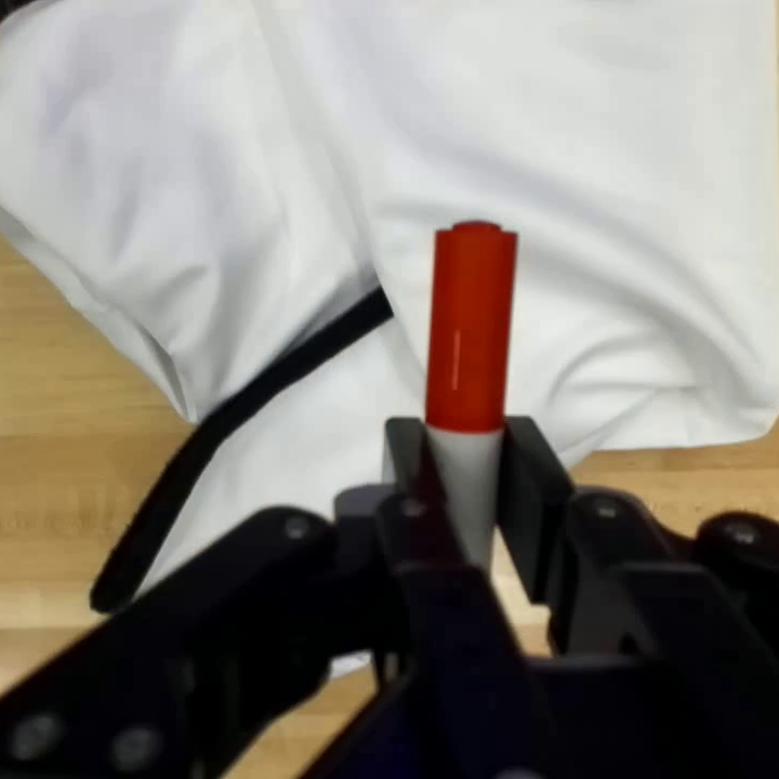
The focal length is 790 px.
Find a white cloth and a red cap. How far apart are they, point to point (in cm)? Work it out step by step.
White cloth: pixel (220, 155), depth: about 32.8 cm
Red cap: pixel (475, 247), depth: about 15.1 cm
Difference in the image plane: about 10.0 cm
Depth difference = 32.8 - 15.1 = 17.7 cm
Distance = sqrt(difference in the image plane^2 + depth difference^2) = sqrt(10.0^2 + 17.7^2) = 20.3 cm
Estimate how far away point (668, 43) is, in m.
0.313
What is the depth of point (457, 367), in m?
0.154
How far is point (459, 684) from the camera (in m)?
0.082
